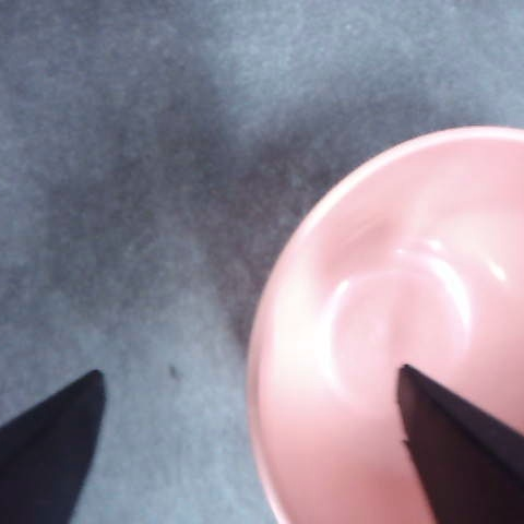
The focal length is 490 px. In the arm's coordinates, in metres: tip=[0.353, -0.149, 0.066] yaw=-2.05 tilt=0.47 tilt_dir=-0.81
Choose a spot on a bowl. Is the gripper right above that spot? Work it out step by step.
Bowl: at (444, 261)
Spot straight below the gripper: (256, 381)
Offset right in the image ≈ 0.069 m
Offset up in the image ≈ 0.032 m
Image right, in the arm's axes = (cos(yaw), sin(yaw)) = (cos(-2.05), sin(-2.05)) = (-0.461, -0.887)
Image up, in the arm's axes = (-sin(yaw), cos(yaw)) = (0.887, -0.461)
Move = offset right * image right + offset up * image up = 0.069 * (-0.461, -0.887) + 0.032 * (0.887, -0.461) = (-0.003, -0.076) m
New position = tip + move = (0.353, -0.149) + (-0.003, -0.076) = (0.350, -0.225) m
Distance to move = sqrt((-0.003)^2 + (-0.076)^2) = 0.076 m
Lined up (within 0.02 m)? 0.076 >= 0.02, so no
